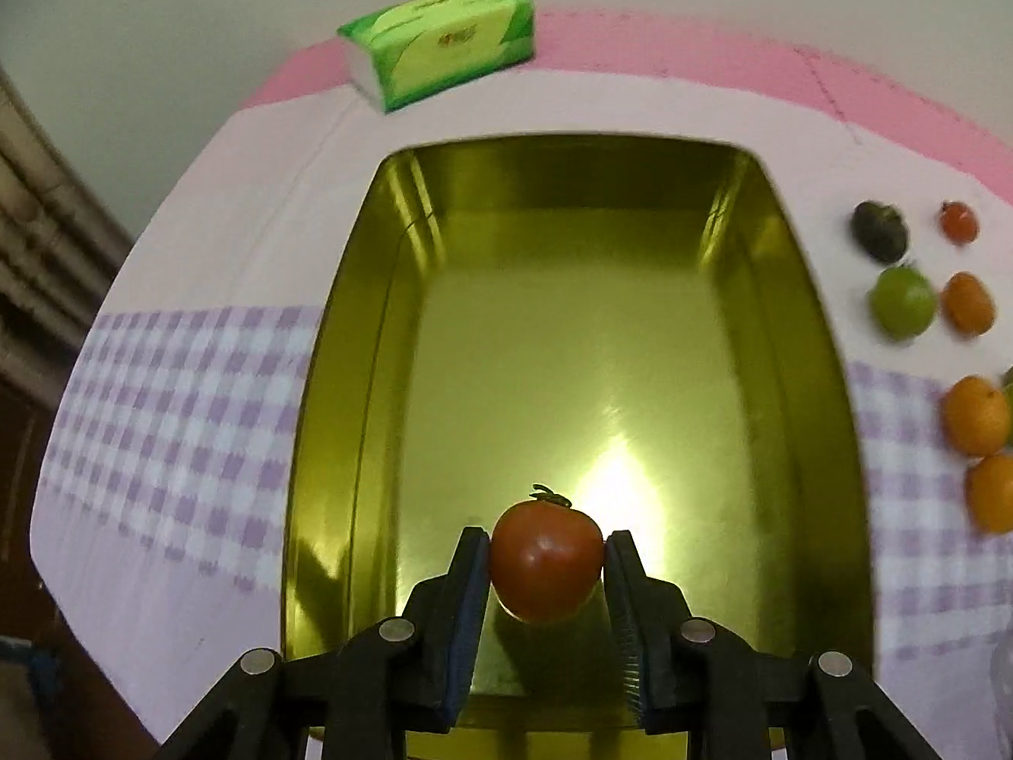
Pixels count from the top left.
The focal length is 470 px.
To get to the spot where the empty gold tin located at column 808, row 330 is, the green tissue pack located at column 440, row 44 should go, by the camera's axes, 0.173 m to the right, 0.233 m down and 0.095 m back.
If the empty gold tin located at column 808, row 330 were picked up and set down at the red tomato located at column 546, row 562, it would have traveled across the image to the left.
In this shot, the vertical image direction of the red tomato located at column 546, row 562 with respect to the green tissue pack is down.
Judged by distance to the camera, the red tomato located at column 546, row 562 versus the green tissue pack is closer.
